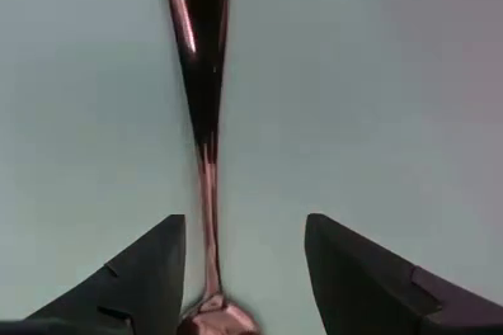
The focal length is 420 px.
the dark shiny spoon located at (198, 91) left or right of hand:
left
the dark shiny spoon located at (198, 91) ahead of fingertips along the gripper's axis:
2.6 cm
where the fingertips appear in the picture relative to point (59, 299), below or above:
above
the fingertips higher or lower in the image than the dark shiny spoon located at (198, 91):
lower
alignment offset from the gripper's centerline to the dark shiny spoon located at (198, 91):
left 1.6 cm and up 3.4 cm
